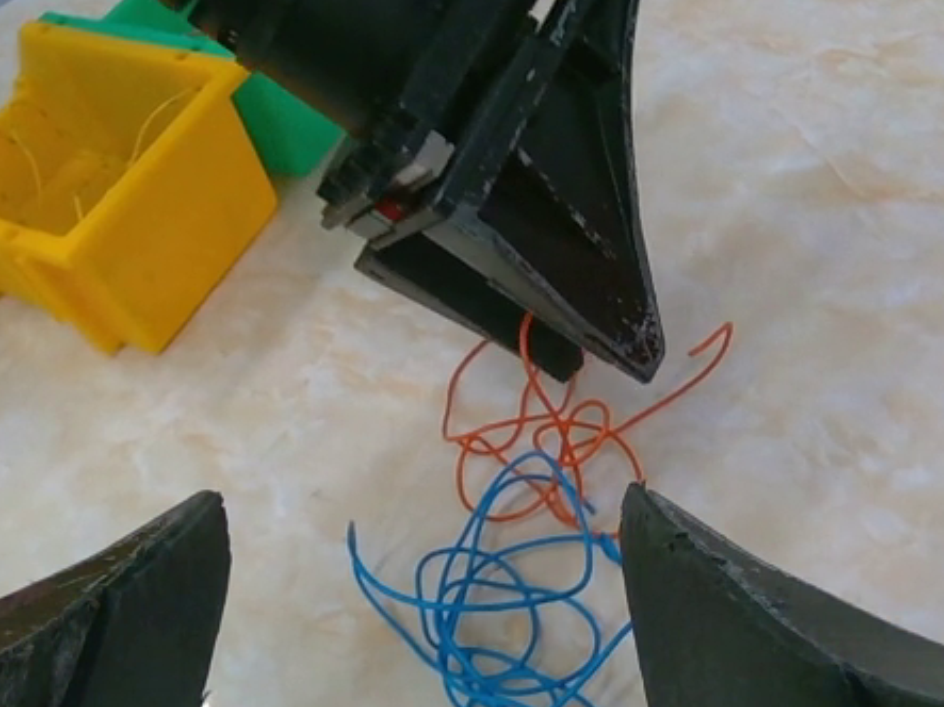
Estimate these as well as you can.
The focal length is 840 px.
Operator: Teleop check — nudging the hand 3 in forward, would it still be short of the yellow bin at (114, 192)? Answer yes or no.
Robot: Yes.
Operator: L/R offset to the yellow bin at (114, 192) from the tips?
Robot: 5.0 in left, approximately.
